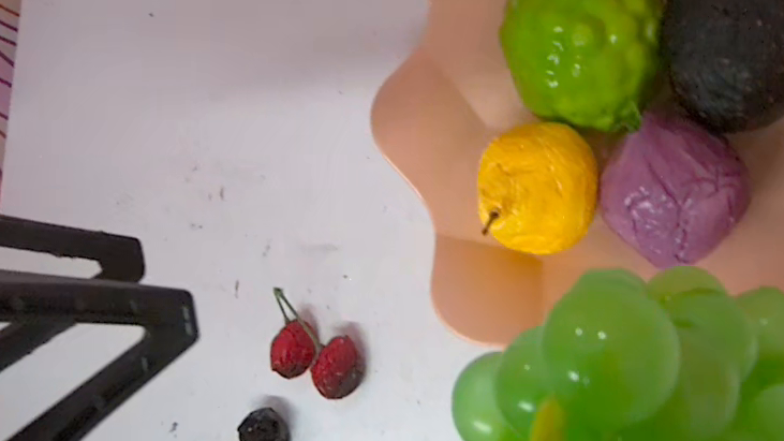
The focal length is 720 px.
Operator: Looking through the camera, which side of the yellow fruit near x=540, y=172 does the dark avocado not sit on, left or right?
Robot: left
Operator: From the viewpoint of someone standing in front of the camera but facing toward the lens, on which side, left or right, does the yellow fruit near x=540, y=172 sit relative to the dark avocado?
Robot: right
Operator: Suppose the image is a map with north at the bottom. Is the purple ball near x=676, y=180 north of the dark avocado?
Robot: yes
